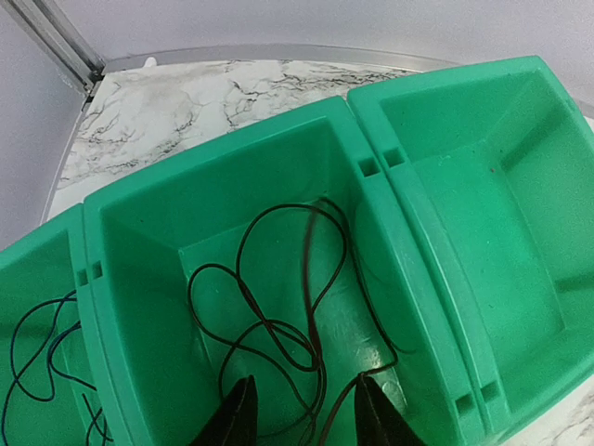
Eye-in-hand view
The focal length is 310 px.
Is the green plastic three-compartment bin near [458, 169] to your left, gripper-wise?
Nope
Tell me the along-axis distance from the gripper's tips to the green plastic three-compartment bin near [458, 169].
Approximately 4.8 in.
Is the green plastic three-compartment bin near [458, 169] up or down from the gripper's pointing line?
Up.
